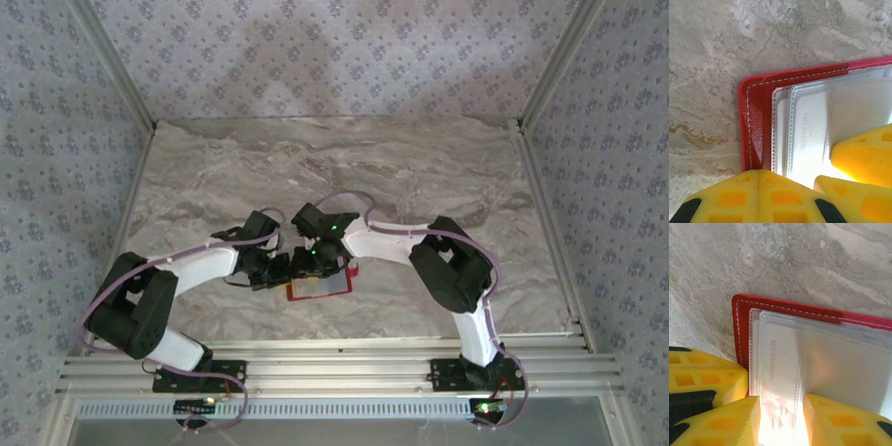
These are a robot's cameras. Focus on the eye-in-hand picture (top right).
Report fingertip-to-card located at 809,134 range. Use centimetres.
Answer:
3.5 cm.
